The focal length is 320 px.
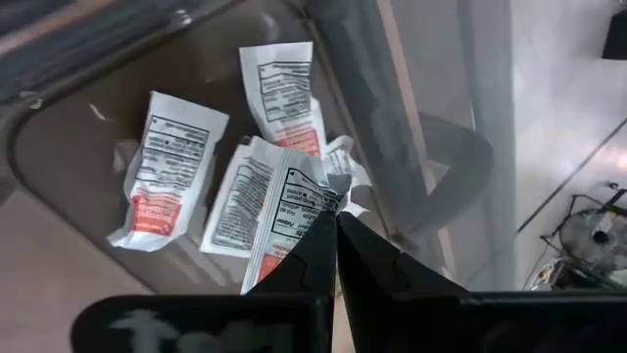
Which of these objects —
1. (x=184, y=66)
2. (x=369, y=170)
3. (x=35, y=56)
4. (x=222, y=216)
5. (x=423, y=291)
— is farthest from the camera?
(x=369, y=170)

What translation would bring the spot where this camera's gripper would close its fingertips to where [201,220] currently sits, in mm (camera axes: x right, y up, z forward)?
(-60, -1, 33)

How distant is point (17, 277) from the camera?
11.8 centimetres

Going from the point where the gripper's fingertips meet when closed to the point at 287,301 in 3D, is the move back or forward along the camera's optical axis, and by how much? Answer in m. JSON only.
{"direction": "back", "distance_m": 0.073}

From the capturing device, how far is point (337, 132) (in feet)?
0.557

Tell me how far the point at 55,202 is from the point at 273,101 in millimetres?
88

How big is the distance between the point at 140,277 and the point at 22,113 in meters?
0.079

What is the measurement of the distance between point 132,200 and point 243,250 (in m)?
0.050

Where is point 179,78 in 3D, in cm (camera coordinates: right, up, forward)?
(-5.0, 3.6, 12.0)

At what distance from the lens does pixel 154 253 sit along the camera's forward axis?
0.464 feet

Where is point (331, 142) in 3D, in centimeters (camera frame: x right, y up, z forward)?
(1.0, 1.7, 16.5)

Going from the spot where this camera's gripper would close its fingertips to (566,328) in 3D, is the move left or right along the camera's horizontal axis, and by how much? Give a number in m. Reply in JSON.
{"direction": "right", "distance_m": 0.018}

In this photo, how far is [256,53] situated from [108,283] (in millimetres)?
115

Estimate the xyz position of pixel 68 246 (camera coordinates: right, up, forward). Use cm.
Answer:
(-9.4, -2.8, 12.3)

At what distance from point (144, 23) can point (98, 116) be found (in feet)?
0.118

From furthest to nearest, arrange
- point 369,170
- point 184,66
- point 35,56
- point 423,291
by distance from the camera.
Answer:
point 369,170
point 184,66
point 35,56
point 423,291

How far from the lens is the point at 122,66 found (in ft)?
0.359

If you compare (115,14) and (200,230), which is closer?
(115,14)

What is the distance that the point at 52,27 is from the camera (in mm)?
97

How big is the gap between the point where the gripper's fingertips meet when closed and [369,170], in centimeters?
9.2

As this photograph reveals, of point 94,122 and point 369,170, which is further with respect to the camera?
point 369,170

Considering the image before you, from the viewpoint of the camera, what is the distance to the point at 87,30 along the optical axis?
10.1cm

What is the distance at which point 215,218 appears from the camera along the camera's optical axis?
0.461ft

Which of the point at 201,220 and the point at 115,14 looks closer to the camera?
the point at 115,14

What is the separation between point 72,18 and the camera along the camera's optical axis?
0.098m

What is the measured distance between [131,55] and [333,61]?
0.279 ft

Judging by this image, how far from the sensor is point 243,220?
5.52 inches
